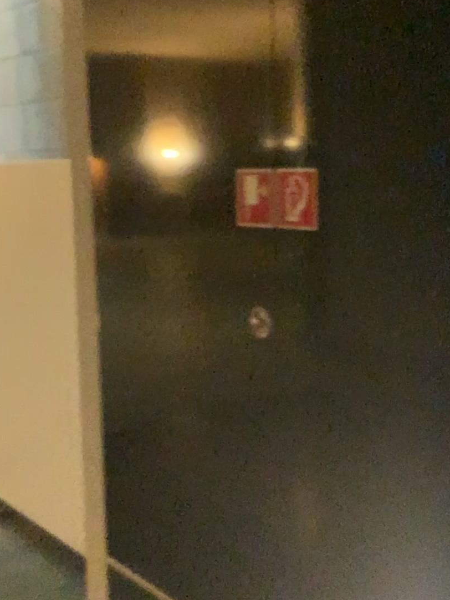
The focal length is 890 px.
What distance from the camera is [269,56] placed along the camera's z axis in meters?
2.23

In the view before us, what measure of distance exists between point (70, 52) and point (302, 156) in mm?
1274

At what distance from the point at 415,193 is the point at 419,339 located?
1.05 feet

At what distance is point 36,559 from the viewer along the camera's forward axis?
169 inches

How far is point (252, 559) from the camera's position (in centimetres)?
261

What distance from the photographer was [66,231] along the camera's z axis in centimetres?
416

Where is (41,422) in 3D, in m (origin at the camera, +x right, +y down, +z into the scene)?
(-0.92, 0.61, 4.51)

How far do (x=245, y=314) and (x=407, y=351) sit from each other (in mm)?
579

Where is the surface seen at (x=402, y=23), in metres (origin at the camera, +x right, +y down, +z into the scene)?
(0.38, -0.59, 1.89)

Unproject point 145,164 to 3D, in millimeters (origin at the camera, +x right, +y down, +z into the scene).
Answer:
(-256, -433, 2856)

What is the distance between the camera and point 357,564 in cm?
221

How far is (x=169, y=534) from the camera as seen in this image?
3.05 metres

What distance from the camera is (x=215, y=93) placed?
245 centimetres

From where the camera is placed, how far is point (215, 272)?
2571 millimetres

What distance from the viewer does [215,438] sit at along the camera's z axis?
8.71 ft

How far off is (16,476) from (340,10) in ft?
11.2

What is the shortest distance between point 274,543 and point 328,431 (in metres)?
0.44
